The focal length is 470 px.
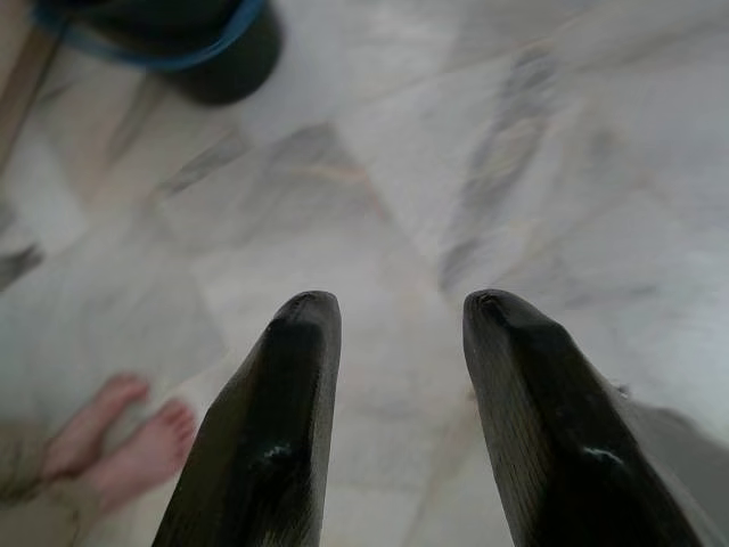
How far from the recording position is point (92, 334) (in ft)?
2.632

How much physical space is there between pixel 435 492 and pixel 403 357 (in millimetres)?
186

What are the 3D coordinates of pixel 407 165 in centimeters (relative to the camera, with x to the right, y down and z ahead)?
(5.6, -17.2, 70.4)

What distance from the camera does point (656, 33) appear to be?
73.5 cm

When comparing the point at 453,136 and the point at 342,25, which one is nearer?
the point at 453,136

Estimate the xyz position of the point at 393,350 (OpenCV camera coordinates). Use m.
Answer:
(0.033, 0.102, 0.665)

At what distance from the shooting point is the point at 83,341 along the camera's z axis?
2.640 feet

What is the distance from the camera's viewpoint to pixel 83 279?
2.676 feet

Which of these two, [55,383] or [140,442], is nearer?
[140,442]

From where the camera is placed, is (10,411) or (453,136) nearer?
(453,136)

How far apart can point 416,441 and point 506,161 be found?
0.417m

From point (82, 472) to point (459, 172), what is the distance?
72.9cm

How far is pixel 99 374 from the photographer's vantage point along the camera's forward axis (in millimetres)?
791

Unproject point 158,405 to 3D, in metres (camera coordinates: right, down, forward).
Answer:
(-0.343, 0.203, 0.750)

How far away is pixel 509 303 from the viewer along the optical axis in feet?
0.277

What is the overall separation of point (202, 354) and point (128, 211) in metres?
0.295

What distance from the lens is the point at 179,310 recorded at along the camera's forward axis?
77.1 cm

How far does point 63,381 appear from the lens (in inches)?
31.72

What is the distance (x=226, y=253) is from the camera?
76.6 cm

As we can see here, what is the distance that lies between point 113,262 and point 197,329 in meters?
0.209

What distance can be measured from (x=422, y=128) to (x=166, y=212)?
455mm
